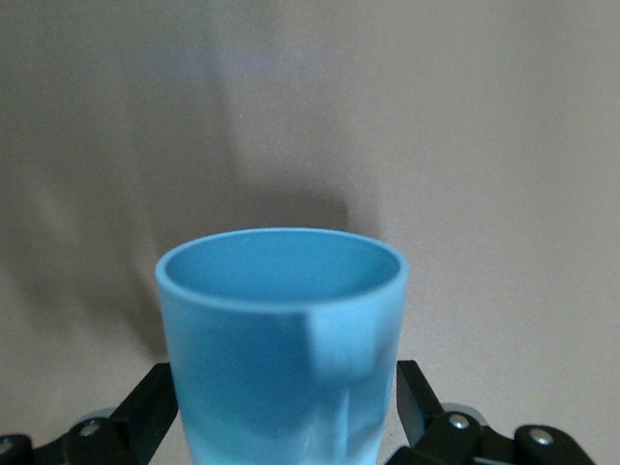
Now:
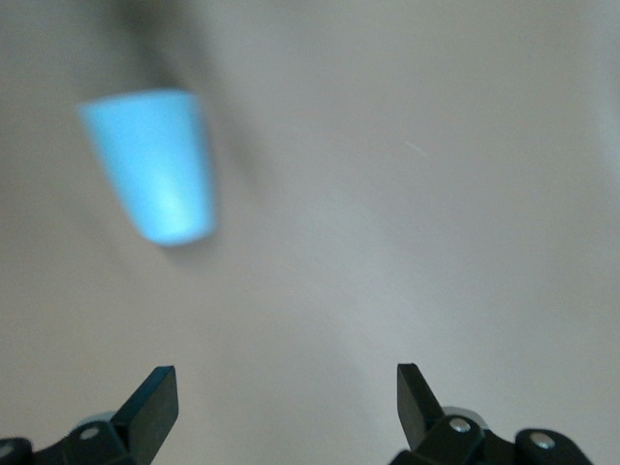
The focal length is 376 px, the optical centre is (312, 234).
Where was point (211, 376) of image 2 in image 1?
out of view
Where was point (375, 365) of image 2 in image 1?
out of view
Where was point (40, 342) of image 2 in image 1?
out of view
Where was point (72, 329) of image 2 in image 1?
out of view
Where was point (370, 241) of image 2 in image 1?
out of view
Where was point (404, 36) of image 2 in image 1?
out of view
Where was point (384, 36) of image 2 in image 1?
out of view
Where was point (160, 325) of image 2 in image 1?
out of view
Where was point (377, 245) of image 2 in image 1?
out of view
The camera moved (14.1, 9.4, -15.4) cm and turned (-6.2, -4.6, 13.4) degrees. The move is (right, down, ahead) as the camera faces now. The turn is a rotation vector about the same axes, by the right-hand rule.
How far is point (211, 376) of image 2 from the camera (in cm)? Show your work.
Same point in image 1: out of view, so can't triangulate
Depth ≈ 37.2 cm
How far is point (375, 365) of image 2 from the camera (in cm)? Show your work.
Same point in image 1: out of view, so can't triangulate
Depth ≈ 39.1 cm
